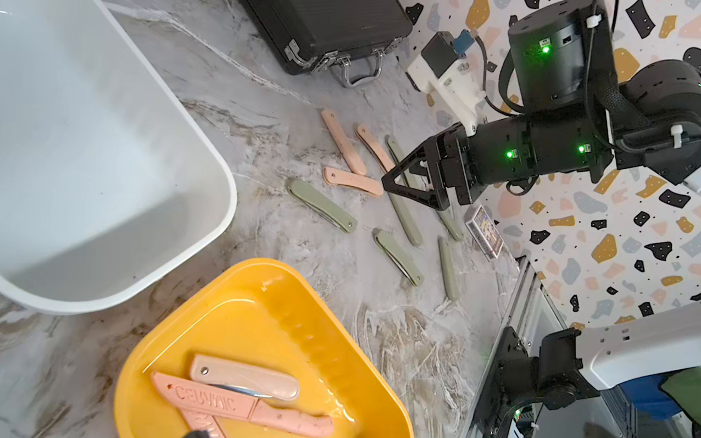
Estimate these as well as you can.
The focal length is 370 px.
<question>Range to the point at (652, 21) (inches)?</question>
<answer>It's about 20.6 inches away.</answer>
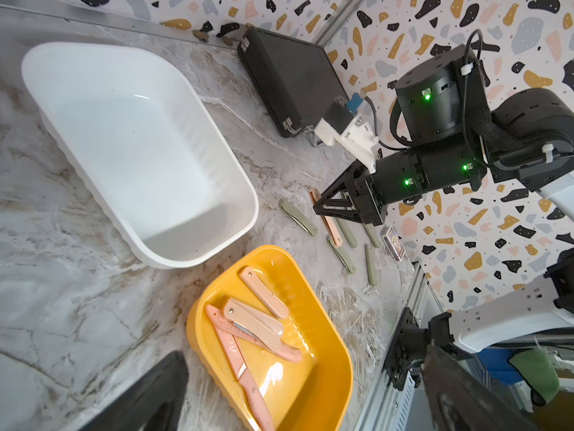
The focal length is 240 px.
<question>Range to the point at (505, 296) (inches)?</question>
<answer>It's about 15.7 inches away.</answer>
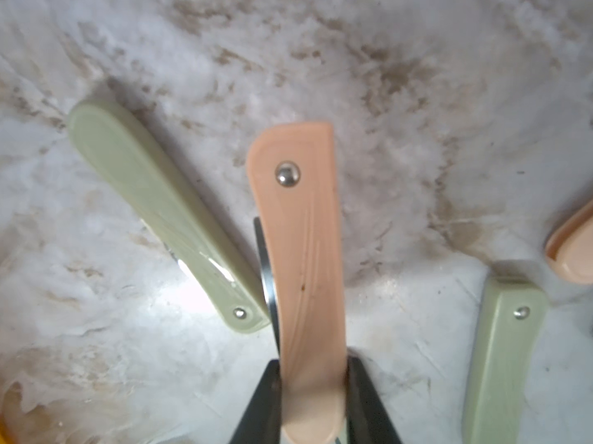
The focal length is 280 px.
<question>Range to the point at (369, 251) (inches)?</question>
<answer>It's about 4.3 inches away.</answer>
